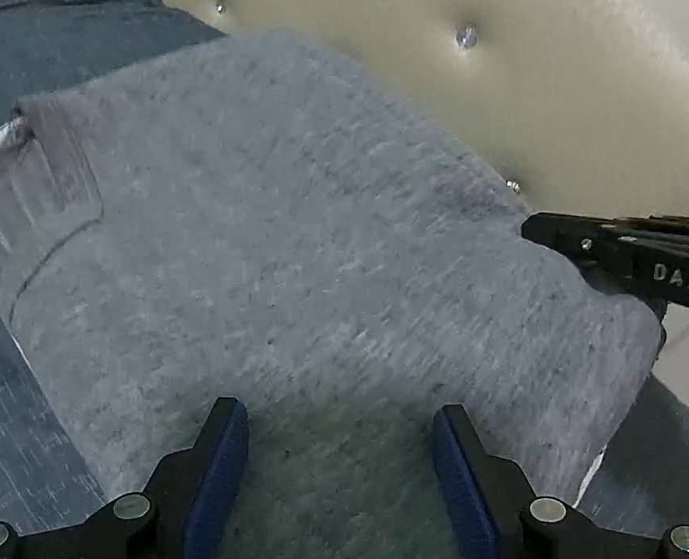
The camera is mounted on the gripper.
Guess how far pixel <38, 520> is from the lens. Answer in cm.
18.9 cm from the camera.
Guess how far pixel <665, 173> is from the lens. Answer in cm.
30.2 cm from the camera.
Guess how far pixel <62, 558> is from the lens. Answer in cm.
6.1 cm from the camera.
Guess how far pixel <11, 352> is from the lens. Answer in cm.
24.1 cm from the camera.
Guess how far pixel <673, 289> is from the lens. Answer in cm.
12.9 cm from the camera.
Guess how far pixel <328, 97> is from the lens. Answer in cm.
23.1 cm from the camera.
